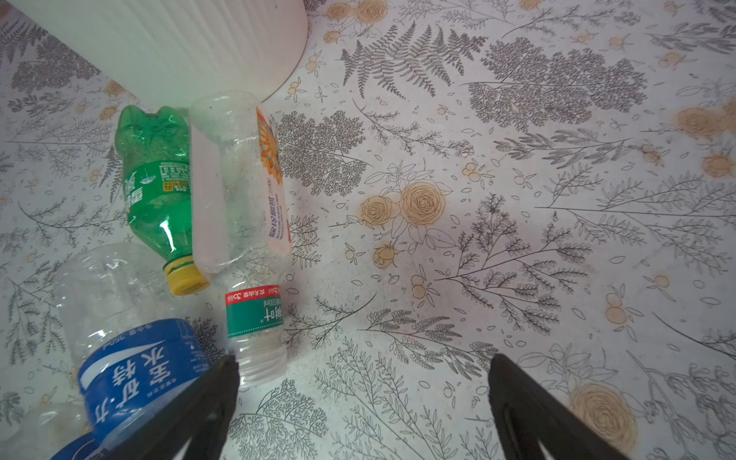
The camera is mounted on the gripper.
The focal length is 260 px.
How far back from the lens is the spot at (404, 304)?
Answer:
~20.5 cm
So how far away from us is the spot at (448, 337) in this picture?
Answer:
~19.4 cm
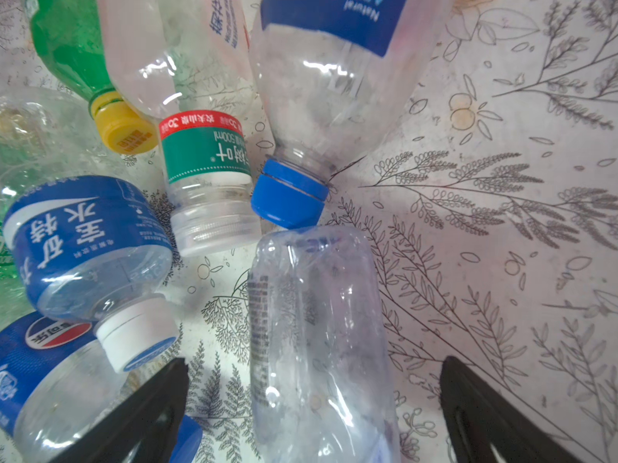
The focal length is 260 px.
How far back from the lens is the spot at (7, 269)?
Answer:
~18.7 cm
So how far away from us is the spot at (505, 230) in this picture?
Answer:
~11.4 cm
